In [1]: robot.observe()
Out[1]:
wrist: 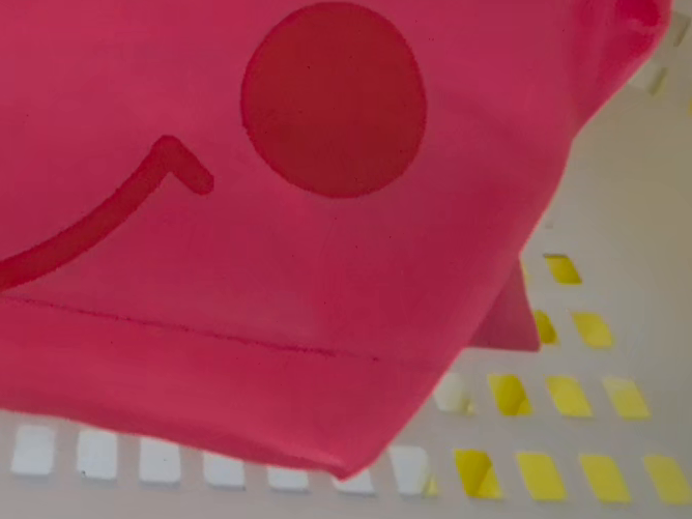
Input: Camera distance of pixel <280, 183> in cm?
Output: 14.5
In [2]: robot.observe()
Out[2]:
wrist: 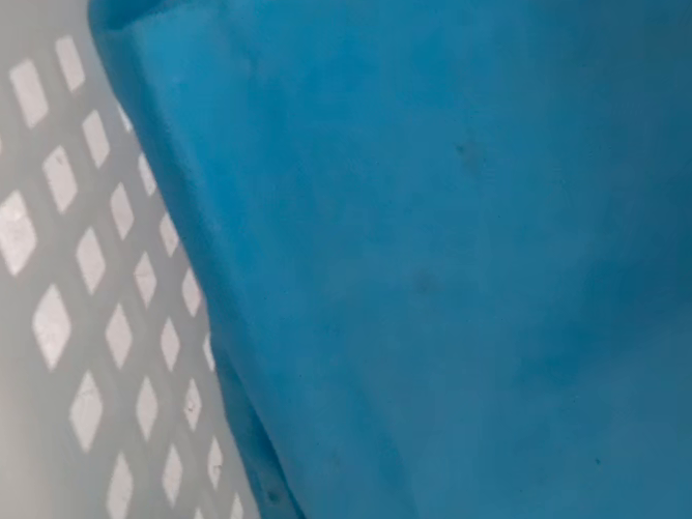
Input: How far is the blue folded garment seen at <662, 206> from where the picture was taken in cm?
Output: 15.3
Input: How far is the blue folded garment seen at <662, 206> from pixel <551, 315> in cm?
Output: 2.7
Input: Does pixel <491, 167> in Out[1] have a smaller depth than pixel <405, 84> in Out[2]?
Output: No.
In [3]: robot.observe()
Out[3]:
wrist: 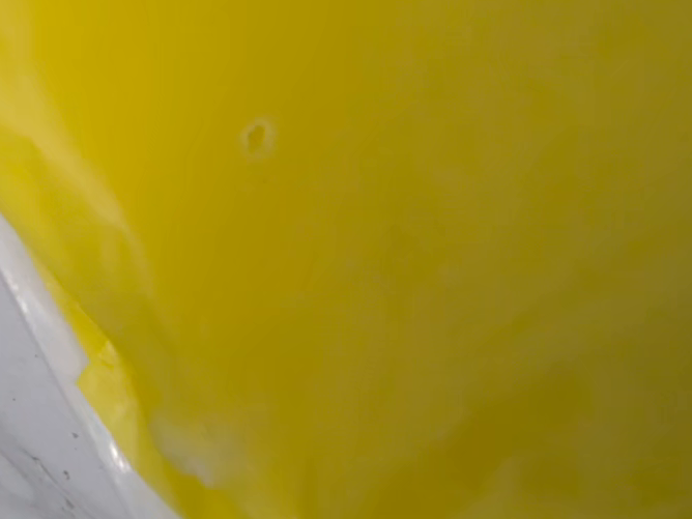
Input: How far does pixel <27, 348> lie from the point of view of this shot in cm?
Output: 23.1
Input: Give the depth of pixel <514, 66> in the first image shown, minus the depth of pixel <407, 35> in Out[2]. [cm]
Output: 3.0
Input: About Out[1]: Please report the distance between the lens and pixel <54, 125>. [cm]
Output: 12.7
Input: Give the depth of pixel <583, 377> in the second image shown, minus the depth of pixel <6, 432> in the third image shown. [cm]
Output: -8.2
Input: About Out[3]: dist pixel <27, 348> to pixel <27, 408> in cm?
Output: 2.4
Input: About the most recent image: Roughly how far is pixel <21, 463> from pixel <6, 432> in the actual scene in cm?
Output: 1.3
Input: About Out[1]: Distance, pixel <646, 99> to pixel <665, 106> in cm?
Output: 0.4
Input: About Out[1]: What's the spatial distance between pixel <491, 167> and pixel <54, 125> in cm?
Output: 9.0
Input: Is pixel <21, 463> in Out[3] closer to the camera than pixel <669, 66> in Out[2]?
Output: No.
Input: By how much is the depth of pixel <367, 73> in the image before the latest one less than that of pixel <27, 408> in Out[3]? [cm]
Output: 11.4
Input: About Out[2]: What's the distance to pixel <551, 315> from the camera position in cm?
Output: 15.4
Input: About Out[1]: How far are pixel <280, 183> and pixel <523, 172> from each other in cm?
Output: 5.1
